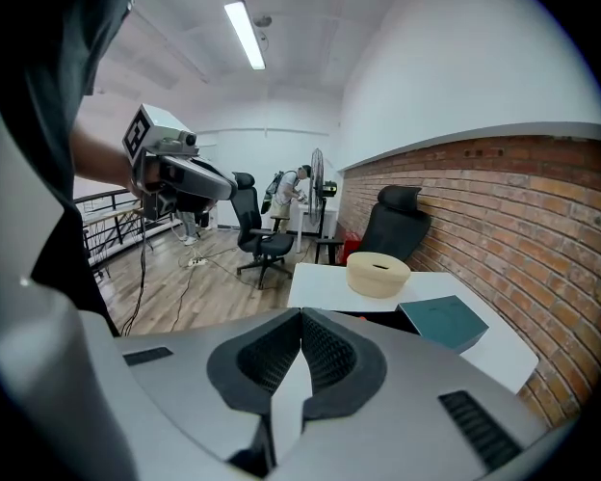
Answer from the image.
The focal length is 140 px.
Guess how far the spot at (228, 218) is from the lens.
The spot at (228, 218) is at a depth of 3.09 m.
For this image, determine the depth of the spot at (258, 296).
From the lens, the spot at (258, 296) is about 1.39 m away.
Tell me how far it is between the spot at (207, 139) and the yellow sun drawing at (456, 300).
I'd need a view that shows the yellow sun drawing, and this one doesn't.
